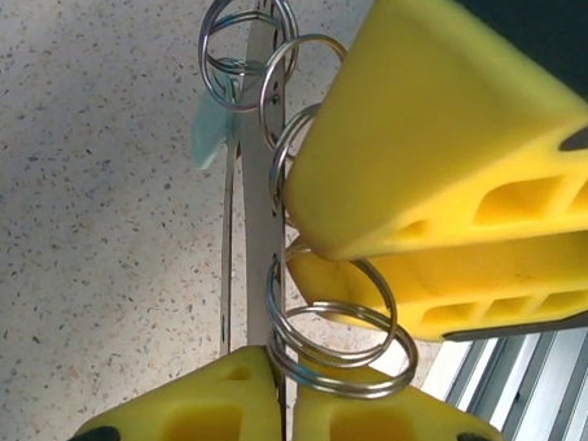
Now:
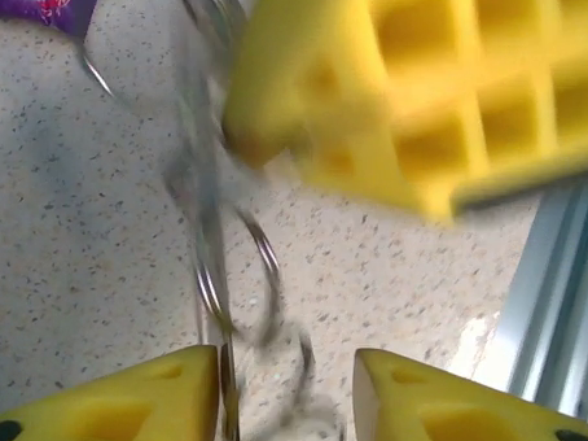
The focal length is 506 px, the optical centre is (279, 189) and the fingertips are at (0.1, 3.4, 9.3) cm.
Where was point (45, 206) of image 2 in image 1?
[30, 158]
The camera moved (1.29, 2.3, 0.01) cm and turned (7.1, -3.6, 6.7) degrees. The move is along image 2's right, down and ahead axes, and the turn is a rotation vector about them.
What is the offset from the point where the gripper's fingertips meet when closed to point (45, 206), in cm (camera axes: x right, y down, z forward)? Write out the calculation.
In image 1: (30, 158)
Lens distortion: small
Without the rotation = (30, 158) rotated by (-7.1, 3.6, -6.7) degrees = (69, 247)
Shift in y = 247 − 206 = 41 px
Pixels from centre = 247 − 189 = 58 px
Depth = (focal length × move down − pixels from centre × move ahead) / shift = (506 × 2.3 − 58 × 0.01) / 41 = (1163.8 − 0.58) / 41 = 1163.22 / 41 = 28.4 cm
Right of the camera = (x − centre x) × depth / focal length = (45 − 279) × 28.4 / 506 = -13.1 cm
Down from the camera = (y − centre y) × depth / focal length = (206 − 189) × 28.4 / 506 = 1.0 cm
From the fingertips = (right, down, depth) − fingertips = (-13.1, 1.0, 28.4) − (0.1, 3.4, 9.3) = (-13.2, -2.4, 19.1) cm
Between the fingers? no
